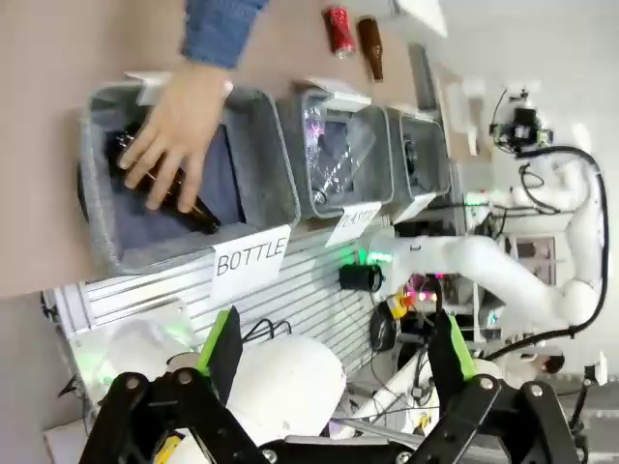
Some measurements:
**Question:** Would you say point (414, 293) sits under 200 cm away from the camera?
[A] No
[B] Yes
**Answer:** B

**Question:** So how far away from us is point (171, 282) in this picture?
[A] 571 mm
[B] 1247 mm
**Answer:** A

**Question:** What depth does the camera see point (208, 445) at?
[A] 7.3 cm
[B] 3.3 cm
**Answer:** A

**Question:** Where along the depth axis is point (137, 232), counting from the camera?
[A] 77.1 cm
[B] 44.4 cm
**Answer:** B

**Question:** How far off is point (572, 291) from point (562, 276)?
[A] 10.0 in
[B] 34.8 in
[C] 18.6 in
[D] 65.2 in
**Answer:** D

